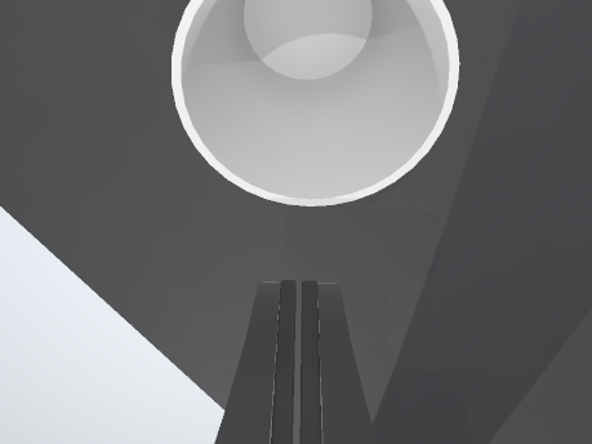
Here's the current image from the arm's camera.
**The point at (x=448, y=180) or the point at (x=69, y=315), farther from camera?**
The point at (x=69, y=315)

**The point at (x=10, y=143) or the point at (x=21, y=351), farther from camera?**
The point at (x=21, y=351)

**The cup @ (x=315, y=67) or the point at (x=155, y=431), farther from camera?**
The point at (x=155, y=431)

**The point at (x=53, y=223) or the point at (x=40, y=74), farther from camera?**
The point at (x=53, y=223)

**If you measured straight from the point at (x=40, y=74) to the cup @ (x=315, y=67) with a ruler, what would you get?**
Approx. 0.128m

